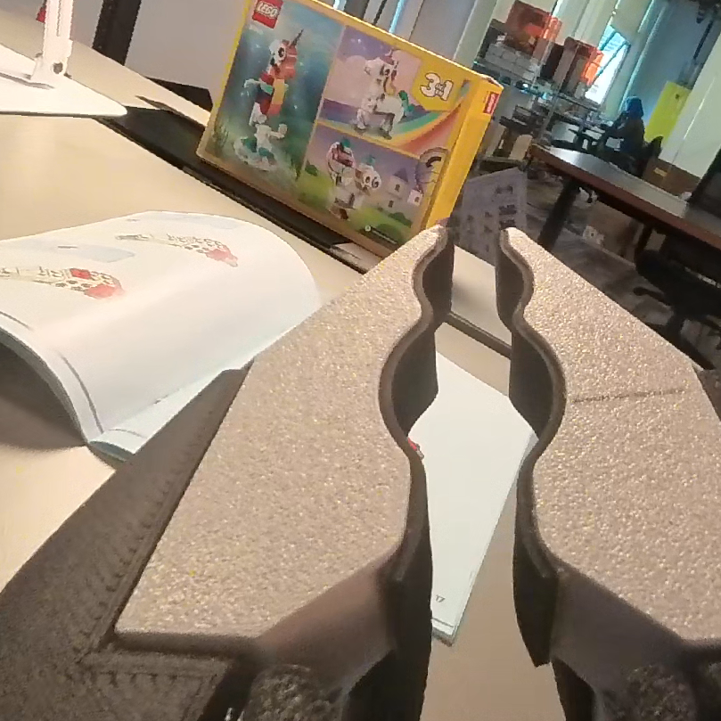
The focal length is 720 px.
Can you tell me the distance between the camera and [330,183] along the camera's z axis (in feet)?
1.690

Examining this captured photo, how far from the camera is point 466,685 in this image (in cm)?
20.4

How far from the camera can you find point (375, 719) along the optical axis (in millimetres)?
184

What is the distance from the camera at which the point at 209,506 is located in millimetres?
82

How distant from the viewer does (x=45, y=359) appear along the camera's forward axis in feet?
0.790

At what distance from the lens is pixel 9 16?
776 mm
